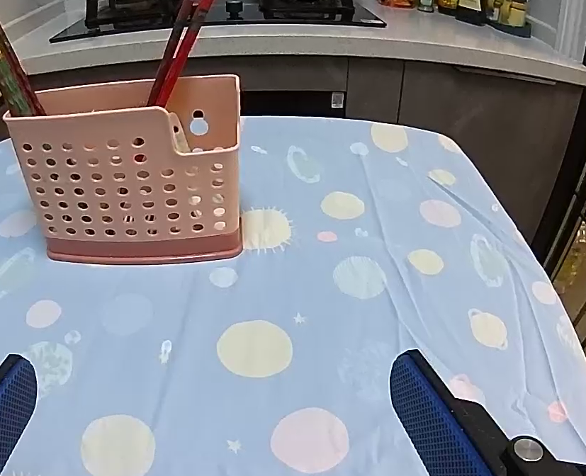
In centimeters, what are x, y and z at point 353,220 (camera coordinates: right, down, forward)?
(6.0, -1.7, 43.3)

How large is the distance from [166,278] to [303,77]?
0.616m

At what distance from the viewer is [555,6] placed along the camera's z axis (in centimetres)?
90.4

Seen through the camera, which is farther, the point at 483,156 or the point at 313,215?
the point at 483,156

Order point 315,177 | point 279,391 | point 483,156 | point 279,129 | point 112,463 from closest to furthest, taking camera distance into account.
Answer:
point 112,463, point 279,391, point 315,177, point 279,129, point 483,156

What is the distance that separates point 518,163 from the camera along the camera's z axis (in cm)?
101.0

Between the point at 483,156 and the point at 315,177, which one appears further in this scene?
the point at 483,156

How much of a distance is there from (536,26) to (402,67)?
1.862 feet

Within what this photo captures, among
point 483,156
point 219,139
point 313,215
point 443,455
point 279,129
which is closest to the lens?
point 443,455

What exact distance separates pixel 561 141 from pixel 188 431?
111.8cm

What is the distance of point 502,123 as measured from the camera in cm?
93.4

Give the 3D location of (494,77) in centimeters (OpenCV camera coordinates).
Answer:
(45.9, -34.6, 85.8)

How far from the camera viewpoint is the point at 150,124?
290 mm

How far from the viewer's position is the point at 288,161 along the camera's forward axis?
51.0 centimetres

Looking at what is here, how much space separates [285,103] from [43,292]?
0.667 metres

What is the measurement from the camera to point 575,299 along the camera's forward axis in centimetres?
112.0

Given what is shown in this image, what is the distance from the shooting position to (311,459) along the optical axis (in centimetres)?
24.6

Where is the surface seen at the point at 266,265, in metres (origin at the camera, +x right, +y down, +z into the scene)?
(-0.023, 0.023, 0.376)

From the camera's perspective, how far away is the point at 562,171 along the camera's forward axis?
103.4 centimetres

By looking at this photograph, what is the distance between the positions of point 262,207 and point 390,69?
1.842ft

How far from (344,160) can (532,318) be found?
282mm

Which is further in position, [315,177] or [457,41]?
[457,41]

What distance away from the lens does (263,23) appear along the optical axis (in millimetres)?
848
